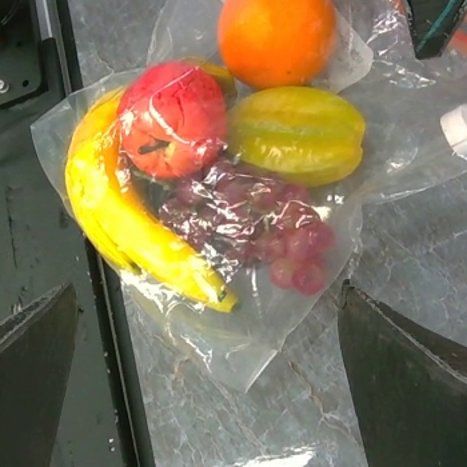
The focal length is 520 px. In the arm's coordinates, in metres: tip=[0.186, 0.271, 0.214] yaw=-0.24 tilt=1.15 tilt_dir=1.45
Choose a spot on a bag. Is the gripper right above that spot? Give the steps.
Bag: at (218, 170)
Going straight down, the gripper lands at: (291, 339)
Gap right in the image: about -0.029 m
Gap up in the image: about 0.093 m
Image right, in the arm's axes = (cos(yaw), sin(yaw)) = (cos(-0.24), sin(-0.24)) = (0.971, -0.238)
Image up, in the arm's axes = (-sin(yaw), cos(yaw)) = (0.238, 0.971)
Move = gap right * image right + gap up * image up = -0.029 * (0.971, -0.238) + 0.093 * (0.238, 0.971) = (-0.006, 0.097) m
Target = tip + move = (0.186, 0.271) + (-0.006, 0.097) = (0.180, 0.368) m
Length of the move = sqrt((-0.006)^2 + 0.097^2) = 0.097 m
Lined up (within 0.02 m)? 0.097 >= 0.02, so no
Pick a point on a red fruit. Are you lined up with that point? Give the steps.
Red fruit: at (172, 116)
Going straight down, the gripper lands at: (291, 339)
Gap right in the image: about -0.050 m
Gap up in the image: about 0.120 m
Image right, in the arm's axes = (cos(yaw), sin(yaw)) = (cos(-0.24), sin(-0.24)) = (0.971, -0.238)
Image up, in the arm's axes = (-sin(yaw), cos(yaw)) = (0.238, 0.971)
Move = gap right * image right + gap up * image up = -0.050 * (0.971, -0.238) + 0.120 * (0.238, 0.971) = (-0.020, 0.128) m
Target = tip + move = (0.186, 0.271) + (-0.020, 0.128) = (0.166, 0.399) m
Length of the move = sqrt((-0.020)^2 + 0.128^2) = 0.130 m
Lined up (within 0.02 m)? 0.130 >= 0.02, so no
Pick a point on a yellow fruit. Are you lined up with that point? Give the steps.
Yellow fruit: at (298, 132)
Going straight down, the gripper lands at: (291, 339)
Gap right in the image: about 0.017 m
Gap up in the image: about 0.114 m
Image right, in the arm's axes = (cos(yaw), sin(yaw)) = (cos(-0.24), sin(-0.24)) = (0.971, -0.238)
Image up, in the arm's axes = (-sin(yaw), cos(yaw)) = (0.238, 0.971)
Move = gap right * image right + gap up * image up = 0.017 * (0.971, -0.238) + 0.114 * (0.238, 0.971) = (0.044, 0.107) m
Target = tip + move = (0.186, 0.271) + (0.044, 0.107) = (0.230, 0.378) m
Length of the move = sqrt(0.044^2 + 0.107^2) = 0.116 m
Lined up (within 0.02 m)? 0.116 >= 0.02, so no
